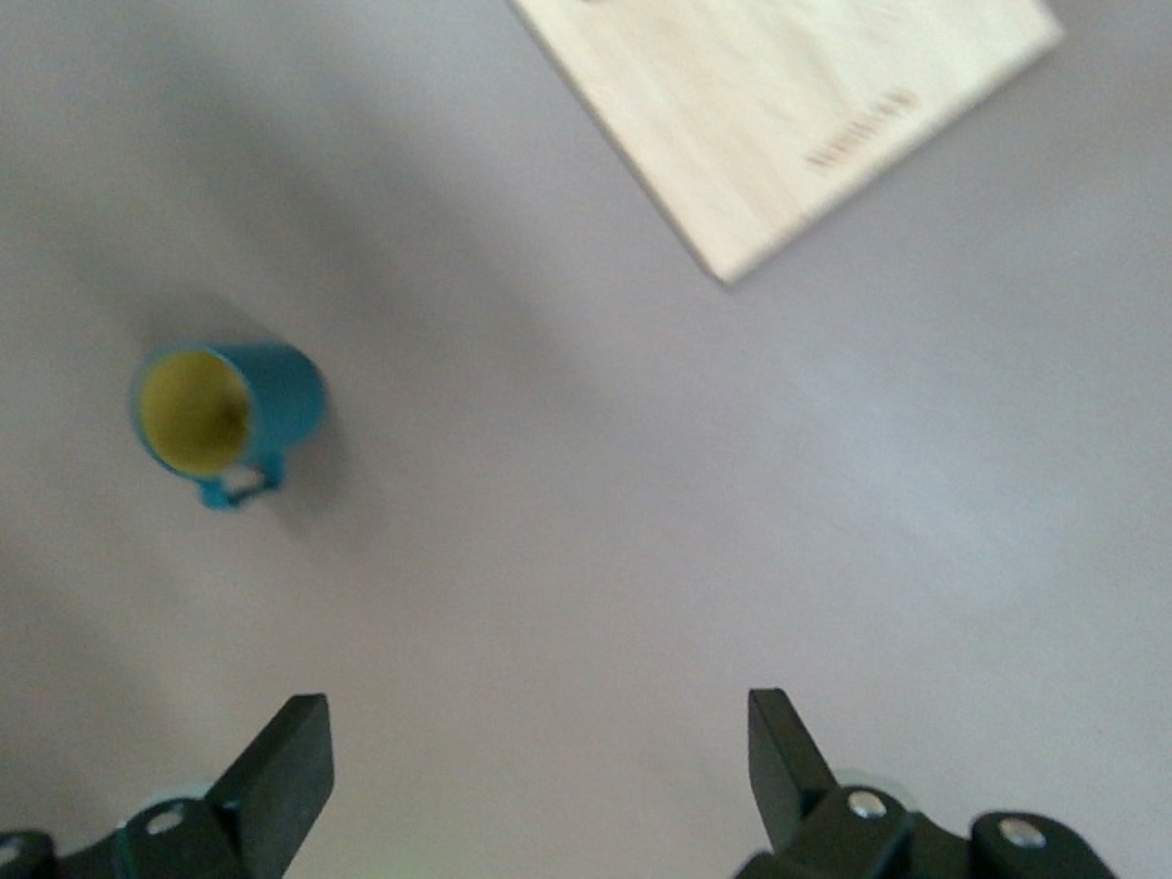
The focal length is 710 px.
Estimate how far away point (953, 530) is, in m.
0.480
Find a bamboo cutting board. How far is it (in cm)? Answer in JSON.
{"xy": [755, 110], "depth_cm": 43.3}
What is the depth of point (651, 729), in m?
0.531
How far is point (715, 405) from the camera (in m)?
0.482
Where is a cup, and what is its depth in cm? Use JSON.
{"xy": [217, 411], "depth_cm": 48.7}
